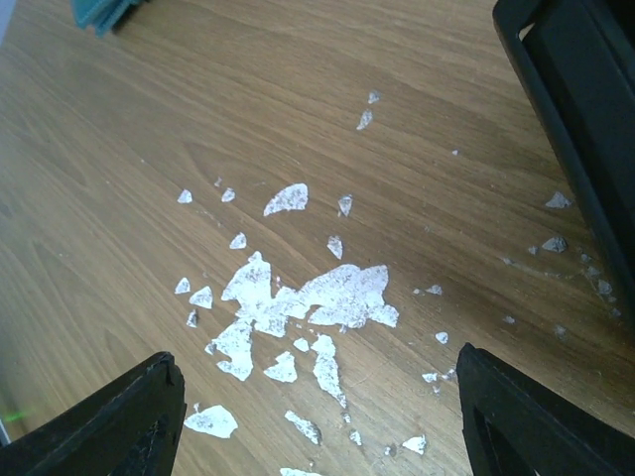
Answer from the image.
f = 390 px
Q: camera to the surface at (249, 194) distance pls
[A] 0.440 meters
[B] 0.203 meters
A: [B] 0.203 meters
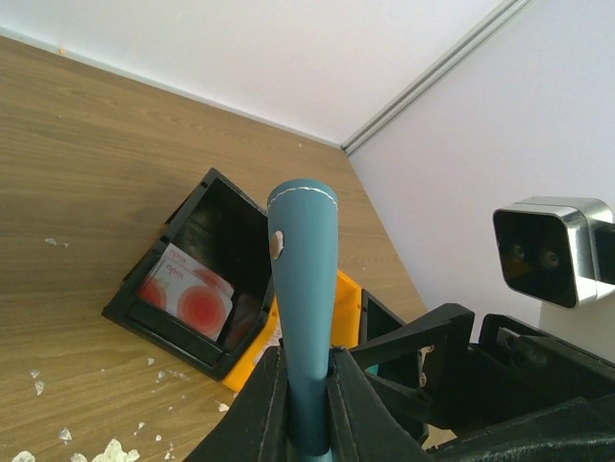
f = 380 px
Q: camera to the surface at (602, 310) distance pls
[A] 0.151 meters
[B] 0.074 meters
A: [A] 0.151 meters
